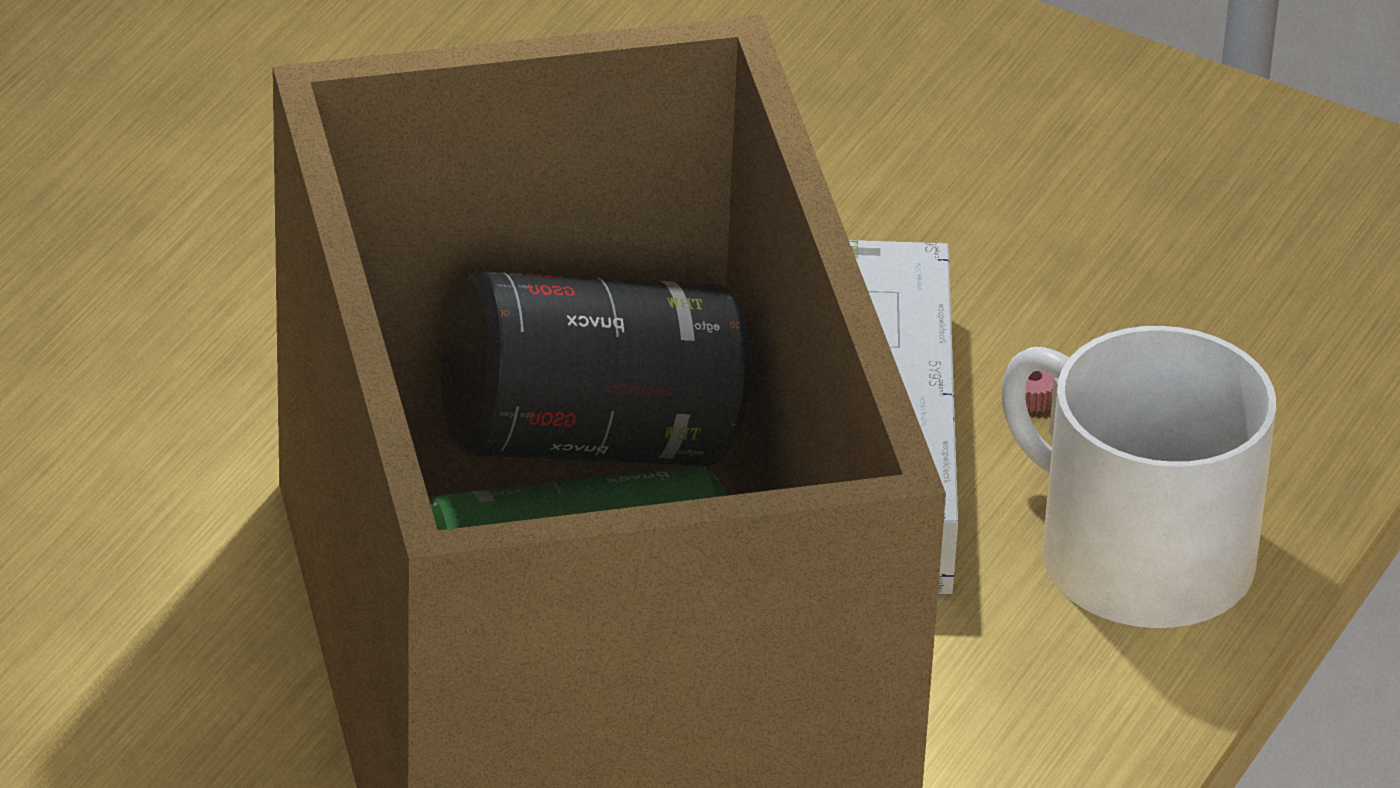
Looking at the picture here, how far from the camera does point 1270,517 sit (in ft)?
8.235

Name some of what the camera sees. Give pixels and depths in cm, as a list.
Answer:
- mug (1150, 471): 240.0 cm

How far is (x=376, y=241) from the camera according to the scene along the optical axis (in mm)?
2416

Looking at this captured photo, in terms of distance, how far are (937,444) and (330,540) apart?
0.276 metres

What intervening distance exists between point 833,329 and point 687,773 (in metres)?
0.180

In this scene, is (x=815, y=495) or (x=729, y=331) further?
(x=729, y=331)

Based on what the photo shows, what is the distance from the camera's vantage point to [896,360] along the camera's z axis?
8.259 ft

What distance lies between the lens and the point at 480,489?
2502mm

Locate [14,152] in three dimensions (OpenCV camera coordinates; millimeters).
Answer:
(-308, -109, 2673)

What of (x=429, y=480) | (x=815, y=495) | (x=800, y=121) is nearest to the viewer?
(x=815, y=495)

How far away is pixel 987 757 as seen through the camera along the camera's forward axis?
2.391 m

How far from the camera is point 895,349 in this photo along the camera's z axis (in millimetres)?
2523

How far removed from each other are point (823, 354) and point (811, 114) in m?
0.432

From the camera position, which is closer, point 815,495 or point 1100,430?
point 815,495

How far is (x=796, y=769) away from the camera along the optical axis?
2253 millimetres

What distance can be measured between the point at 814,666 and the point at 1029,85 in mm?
582

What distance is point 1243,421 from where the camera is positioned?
2469 mm

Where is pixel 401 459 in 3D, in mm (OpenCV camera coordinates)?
(-110, 24, 2182)
